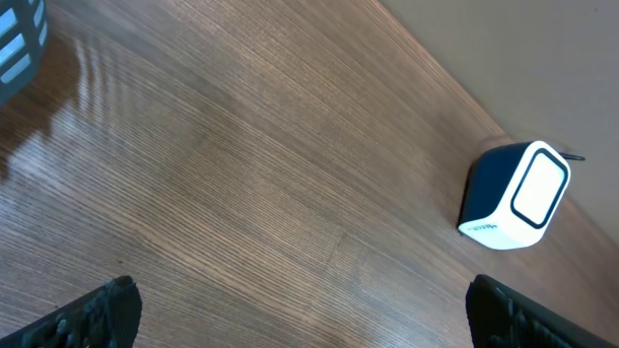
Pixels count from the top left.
camera-to-point at (535, 127) minus camera-to-point at (353, 72)? Use a full sentence. Answer: Subtracting the depth of the point at (353, 72) from that of the point at (535, 127) gives 10.0 centimetres.
Tell me how far into the scene the point at (503, 52) sits, measured from the camera. Use a full sentence. Answer: The point at (503, 52) sits 41.0 centimetres from the camera.
Tell me the distance from the viewpoint to the point at (258, 153). Use a full sentence. Answer: From the lens, the point at (258, 153) is about 30.6 centimetres away.
Which sits in front relative to the camera, the point at (601, 95) or the point at (603, 180)? Use a full sentence. Answer: In the depth comparison of the point at (601, 95) and the point at (603, 180), the closer one is the point at (601, 95).
What's the length of the vector from the point at (603, 180) to the point at (503, 52)? Use a full sentence. Answer: The real-world distance between the point at (603, 180) and the point at (503, 52) is approximately 27.8 centimetres.
